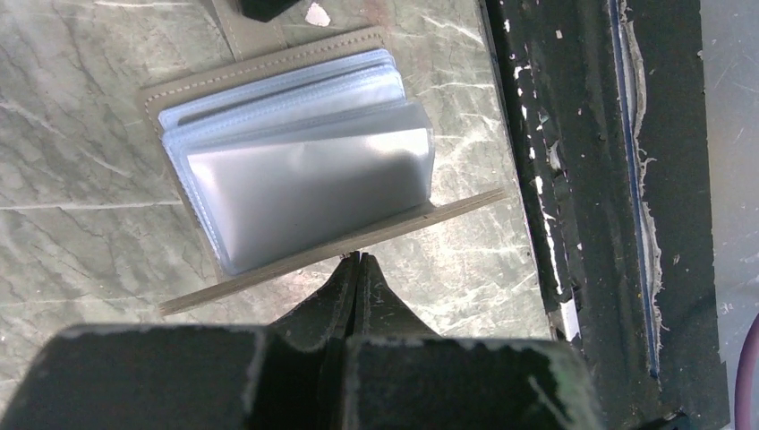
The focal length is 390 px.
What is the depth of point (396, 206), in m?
0.167
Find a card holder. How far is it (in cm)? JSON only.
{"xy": [209, 105], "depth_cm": 15.1}
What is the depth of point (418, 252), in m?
0.201
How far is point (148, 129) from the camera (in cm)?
15.4
